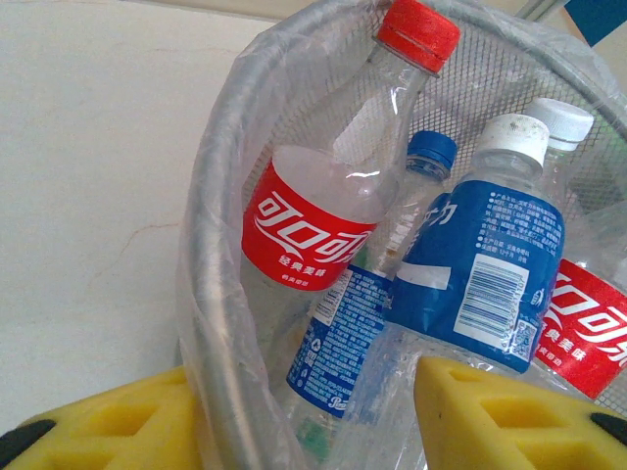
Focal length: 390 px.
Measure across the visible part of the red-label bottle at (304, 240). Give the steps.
Physical size ≈ 5.4 cm
Edges: (249, 207), (345, 264)
Apparent size = √((345 - 249)² + (264 - 207)²) = 112 px
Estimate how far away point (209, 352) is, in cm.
7.4
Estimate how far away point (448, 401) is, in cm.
7.1
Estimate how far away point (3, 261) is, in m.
0.300
